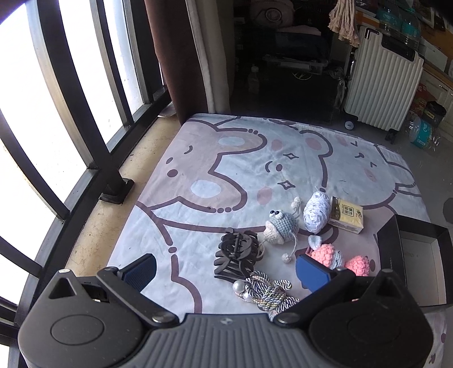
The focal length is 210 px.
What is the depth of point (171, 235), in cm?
37.1
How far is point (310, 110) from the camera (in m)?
0.815
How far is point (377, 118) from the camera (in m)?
0.774
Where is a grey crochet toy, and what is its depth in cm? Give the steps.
Position in the image: (282, 226)
Edge pixels: (265, 226), (297, 230)
Apparent size = √((297 − 265)² + (230 − 226)²) = 32 px
True size ≈ 5.3 cm
Distance = focal length × true size ÷ apparent size = 210 × 5.3 ÷ 32 = 34.8 cm
